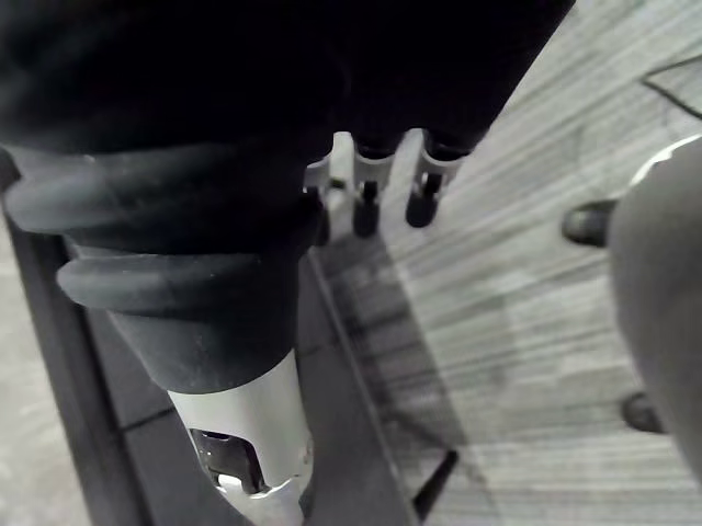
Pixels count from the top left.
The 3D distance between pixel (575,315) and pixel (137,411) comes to 25 inches.
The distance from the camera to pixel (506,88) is 3 inches.
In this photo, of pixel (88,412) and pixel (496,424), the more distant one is pixel (496,424).
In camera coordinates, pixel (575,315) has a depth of 22 inches.
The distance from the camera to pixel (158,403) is 13 inches.
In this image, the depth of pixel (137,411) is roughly 13 inches.
